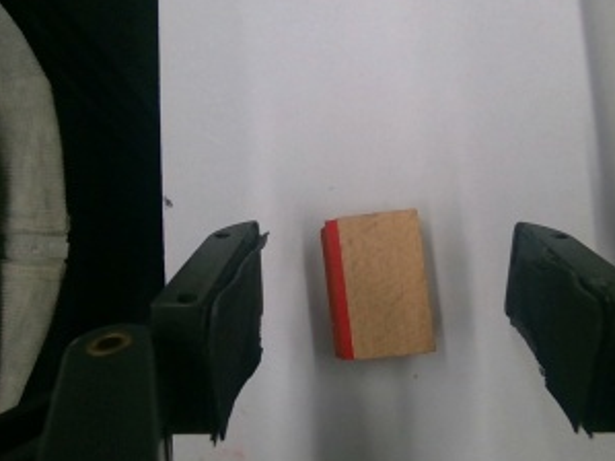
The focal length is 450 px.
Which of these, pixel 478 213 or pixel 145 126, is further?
pixel 145 126

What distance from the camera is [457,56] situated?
12.4 centimetres

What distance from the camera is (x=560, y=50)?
119 mm

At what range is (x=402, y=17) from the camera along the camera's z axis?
12.7 centimetres

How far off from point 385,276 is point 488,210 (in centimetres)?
3.7

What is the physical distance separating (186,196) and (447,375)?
91 mm

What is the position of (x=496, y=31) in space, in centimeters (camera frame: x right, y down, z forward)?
(5.4, -5.7, 12.2)

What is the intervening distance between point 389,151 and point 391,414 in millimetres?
74

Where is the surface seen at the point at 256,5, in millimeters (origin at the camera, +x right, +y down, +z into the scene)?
(-15, -68, 134)

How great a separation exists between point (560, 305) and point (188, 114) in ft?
0.366

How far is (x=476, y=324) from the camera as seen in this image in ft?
0.394

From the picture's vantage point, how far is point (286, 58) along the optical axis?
0.132 meters

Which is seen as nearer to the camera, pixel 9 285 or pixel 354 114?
pixel 354 114

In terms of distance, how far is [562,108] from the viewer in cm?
11.9

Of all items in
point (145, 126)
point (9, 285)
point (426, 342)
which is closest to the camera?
point (426, 342)

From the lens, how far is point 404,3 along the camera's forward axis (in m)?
0.127

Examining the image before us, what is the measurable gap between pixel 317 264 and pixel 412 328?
0.034 metres

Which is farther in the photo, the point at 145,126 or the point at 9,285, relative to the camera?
the point at 145,126

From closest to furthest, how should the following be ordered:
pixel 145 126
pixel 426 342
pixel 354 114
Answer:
pixel 426 342 < pixel 354 114 < pixel 145 126

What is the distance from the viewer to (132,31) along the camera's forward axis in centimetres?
24.6

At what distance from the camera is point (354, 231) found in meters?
0.111

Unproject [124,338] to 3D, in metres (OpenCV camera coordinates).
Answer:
(-0.026, 0.015, 0.066)

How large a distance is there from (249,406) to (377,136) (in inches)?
3.35
